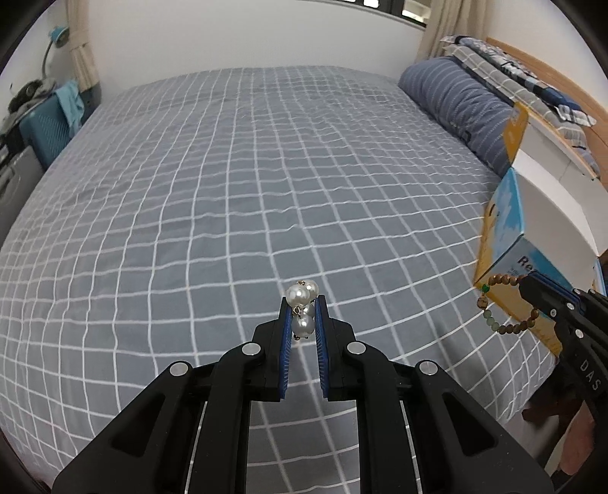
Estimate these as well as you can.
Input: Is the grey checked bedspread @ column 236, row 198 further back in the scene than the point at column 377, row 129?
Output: No.
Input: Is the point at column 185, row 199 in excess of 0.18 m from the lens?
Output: Yes.
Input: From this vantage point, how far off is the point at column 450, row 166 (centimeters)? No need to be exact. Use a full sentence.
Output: The distance between the lens and the point at column 450, row 166 is 48 cm.
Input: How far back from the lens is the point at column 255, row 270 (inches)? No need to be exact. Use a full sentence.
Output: Looking through the camera, the point at column 255, row 270 is about 10 in away.
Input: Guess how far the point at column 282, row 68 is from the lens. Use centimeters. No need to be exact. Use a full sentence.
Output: The point at column 282, row 68 lies at roughly 80 cm from the camera.
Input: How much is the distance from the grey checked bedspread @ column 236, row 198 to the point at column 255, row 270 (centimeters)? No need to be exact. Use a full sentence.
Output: The vector from the grey checked bedspread @ column 236, row 198 to the point at column 255, row 270 has a length of 13 cm.
